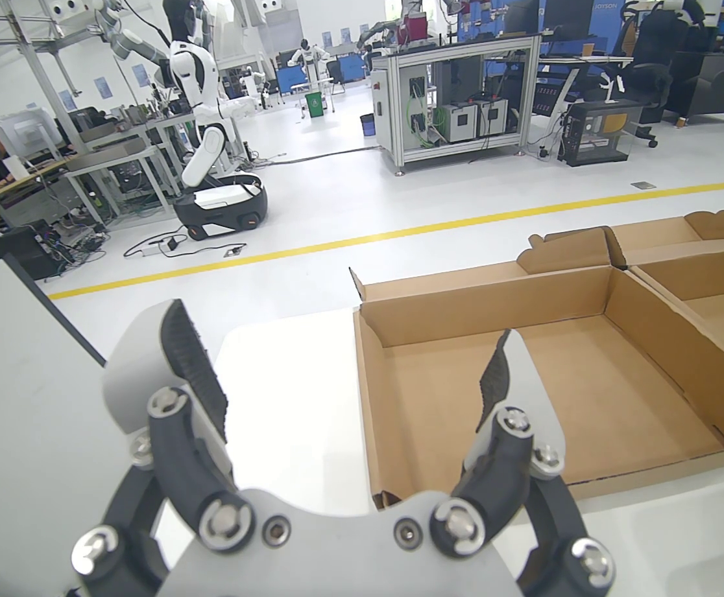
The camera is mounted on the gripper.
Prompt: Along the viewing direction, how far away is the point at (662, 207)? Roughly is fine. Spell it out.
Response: One hundred ninety-three centimetres

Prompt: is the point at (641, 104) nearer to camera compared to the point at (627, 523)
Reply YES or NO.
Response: NO

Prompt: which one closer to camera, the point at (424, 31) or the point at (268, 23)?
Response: The point at (424, 31)

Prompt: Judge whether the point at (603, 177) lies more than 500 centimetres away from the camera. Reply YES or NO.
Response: NO

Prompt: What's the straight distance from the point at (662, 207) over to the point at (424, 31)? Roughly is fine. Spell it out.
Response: Two hundred sixteen centimetres

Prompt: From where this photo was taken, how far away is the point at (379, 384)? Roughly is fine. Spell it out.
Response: Thirty-one centimetres

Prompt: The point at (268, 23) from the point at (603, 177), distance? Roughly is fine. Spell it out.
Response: Six hundred two centimetres

